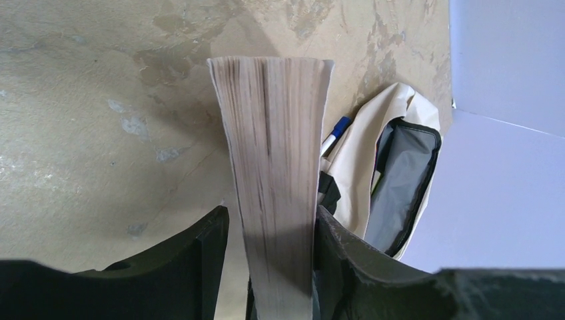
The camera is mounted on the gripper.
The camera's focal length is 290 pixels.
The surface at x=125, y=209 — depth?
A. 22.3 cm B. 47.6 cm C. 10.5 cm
A
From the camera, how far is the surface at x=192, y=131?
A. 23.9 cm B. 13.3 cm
A
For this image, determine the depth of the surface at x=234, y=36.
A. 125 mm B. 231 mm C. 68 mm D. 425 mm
B
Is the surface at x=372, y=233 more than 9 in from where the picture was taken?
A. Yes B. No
A
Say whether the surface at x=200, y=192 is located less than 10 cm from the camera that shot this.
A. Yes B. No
B
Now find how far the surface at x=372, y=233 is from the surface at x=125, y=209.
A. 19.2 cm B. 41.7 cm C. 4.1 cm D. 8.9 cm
B
